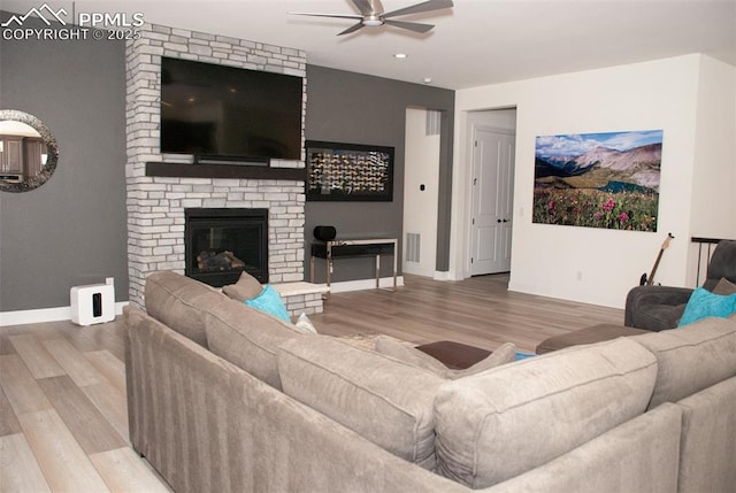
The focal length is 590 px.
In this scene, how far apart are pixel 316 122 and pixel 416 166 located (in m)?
2.46

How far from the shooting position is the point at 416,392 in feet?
4.49

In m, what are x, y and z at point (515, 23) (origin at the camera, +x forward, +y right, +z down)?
(5.17, 1.30, -1.97)

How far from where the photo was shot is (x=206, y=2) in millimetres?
4824

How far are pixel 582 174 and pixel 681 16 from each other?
253 cm

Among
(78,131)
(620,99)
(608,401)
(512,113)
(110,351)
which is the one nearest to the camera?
(608,401)

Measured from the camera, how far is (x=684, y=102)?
627cm

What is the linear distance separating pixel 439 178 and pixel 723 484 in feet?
23.3

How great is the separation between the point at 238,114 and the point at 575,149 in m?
4.07

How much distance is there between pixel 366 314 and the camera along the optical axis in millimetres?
6305

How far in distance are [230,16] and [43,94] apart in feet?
6.20

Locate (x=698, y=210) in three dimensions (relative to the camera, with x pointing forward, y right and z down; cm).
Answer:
(647, 365, -39)

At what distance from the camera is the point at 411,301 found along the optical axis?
7.07 meters

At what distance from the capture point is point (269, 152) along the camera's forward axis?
20.9 feet

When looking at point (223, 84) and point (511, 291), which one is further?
point (511, 291)

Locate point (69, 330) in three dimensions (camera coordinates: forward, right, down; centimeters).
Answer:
(525, -267, 75)

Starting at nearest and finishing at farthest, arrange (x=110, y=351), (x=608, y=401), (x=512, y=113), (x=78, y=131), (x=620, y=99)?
1. (x=608, y=401)
2. (x=110, y=351)
3. (x=78, y=131)
4. (x=620, y=99)
5. (x=512, y=113)

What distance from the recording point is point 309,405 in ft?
5.24

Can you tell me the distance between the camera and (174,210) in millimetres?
5789

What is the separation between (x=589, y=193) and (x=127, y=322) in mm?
5904

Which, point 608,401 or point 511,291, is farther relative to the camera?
point 511,291

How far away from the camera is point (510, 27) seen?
528cm

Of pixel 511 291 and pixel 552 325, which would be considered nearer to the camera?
pixel 552 325
